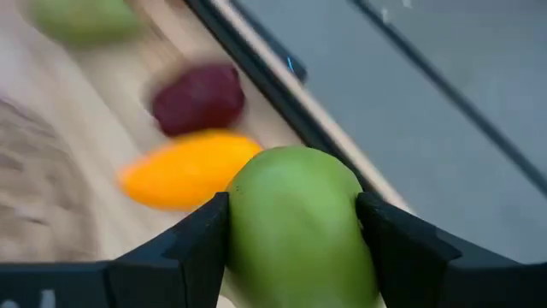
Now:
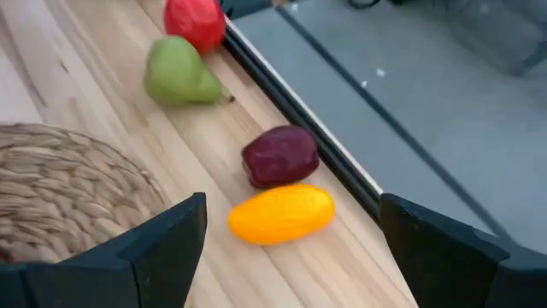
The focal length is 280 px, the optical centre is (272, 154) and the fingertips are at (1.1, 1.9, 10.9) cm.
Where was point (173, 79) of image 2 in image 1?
[57, 10]
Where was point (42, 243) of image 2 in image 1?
out of view
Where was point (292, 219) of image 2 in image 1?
[197, 178]
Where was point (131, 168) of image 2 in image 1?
[23, 123]
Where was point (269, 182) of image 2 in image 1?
[182, 132]
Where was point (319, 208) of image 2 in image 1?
[235, 161]
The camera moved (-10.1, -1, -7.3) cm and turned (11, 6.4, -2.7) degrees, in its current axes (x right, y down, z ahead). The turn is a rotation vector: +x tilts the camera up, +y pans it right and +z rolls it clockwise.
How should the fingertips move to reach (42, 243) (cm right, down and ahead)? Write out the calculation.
Match in image 1: out of view, so can't triangulate
Depth by eye ≈ 25.2 cm
Right of the camera ≈ -21.0 cm
Down from the camera ≈ 8.1 cm
From the fingertips = (right, down, depth) - fingertips = (-21.0, 8.1, 25.2) - (1.1, 1.9, 10.9) = (-22.1, 6.2, 14.3) cm
Between the fingers? no
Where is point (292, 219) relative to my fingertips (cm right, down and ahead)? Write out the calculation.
Match in image 1: (197, 178)
Lens distortion: small
Corrected for the turn = (197, 178) rotated by (-11, -6.4, 2.7) degrees = (156, 231)
Shift in x = 156 - 292 = -136 px
Pixels from centre = 156 - 272 = -116 px
Depth = (focal length × move right - pixels from centre × move ahead) / shift = (280 × (-10.1) - (-116) × (-7.3)) / (-136) = (-2828 - 846.8) / (-136) = -3674.8 / (-136) = 27.0 cm
Right of the camera = (x - centre x) × depth / focal length = (292 - 272) × 27.0 / 280 = 1.9 cm
Down from the camera = (y - centre y) × depth / focal length = (219 - 154) × 27.0 / 280 = 6.3 cm
From the fingertips = (right, down, depth) - fingertips = (1.9, 6.3, 27.0) - (1.1, 1.9, 10.9) = (0.8, 4.4, 16.1) cm
Between the fingers? no
